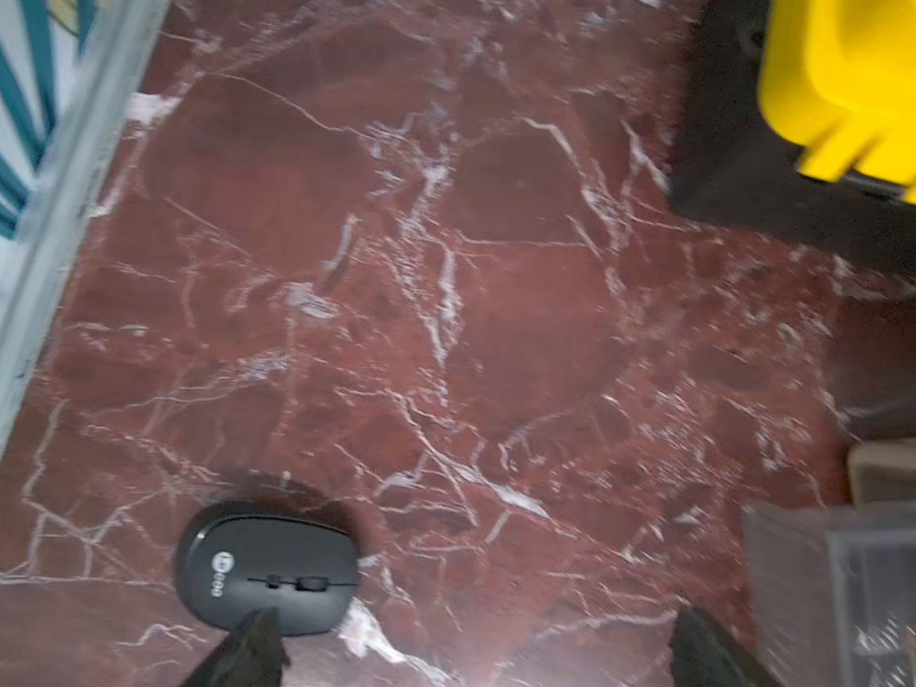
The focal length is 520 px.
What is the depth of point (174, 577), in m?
0.278
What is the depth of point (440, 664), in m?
0.301
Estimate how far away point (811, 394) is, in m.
0.335
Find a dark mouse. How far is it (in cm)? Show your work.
Position in the image: (253, 558)
Edges: (177, 551), (351, 597)
Apparent size = √((351 − 177)² + (597 − 551)²) = 180 px
Real size ≈ 9.4 cm
Distance = focal length × real size ÷ apparent size = 520 × 9.4 ÷ 180 = 27.2 cm
